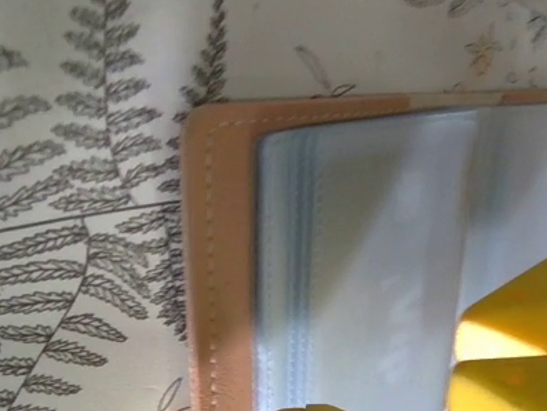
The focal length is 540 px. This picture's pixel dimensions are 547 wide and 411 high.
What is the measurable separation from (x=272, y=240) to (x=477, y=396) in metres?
0.05

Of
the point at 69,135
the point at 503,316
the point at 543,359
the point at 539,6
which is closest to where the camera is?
the point at 69,135

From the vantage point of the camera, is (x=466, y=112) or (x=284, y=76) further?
(x=466, y=112)

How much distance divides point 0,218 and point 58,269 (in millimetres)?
11

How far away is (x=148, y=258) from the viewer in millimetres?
89

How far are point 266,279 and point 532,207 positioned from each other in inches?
4.25

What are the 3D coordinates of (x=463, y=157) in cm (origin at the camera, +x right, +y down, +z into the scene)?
(4.6, -1.1, 12.7)

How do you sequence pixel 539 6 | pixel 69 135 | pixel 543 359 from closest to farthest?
pixel 69 135 < pixel 543 359 < pixel 539 6

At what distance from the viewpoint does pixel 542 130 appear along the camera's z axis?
6.23 inches

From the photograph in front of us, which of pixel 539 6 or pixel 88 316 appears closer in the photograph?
pixel 88 316

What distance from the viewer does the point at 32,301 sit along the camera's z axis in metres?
0.08

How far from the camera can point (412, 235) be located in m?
0.12

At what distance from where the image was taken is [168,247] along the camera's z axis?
9.1 centimetres

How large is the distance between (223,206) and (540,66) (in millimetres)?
131

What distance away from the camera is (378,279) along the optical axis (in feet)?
0.38

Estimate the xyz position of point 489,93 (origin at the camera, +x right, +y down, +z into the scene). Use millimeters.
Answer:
(60, -31, 149)

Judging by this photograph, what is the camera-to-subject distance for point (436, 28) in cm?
12.9

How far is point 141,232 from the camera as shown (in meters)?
0.09

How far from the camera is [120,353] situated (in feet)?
0.29

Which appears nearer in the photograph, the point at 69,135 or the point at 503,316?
the point at 69,135

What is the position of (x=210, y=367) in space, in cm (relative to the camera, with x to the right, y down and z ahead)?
(-1.1, 2.9, 9.4)

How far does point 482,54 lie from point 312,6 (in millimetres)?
66
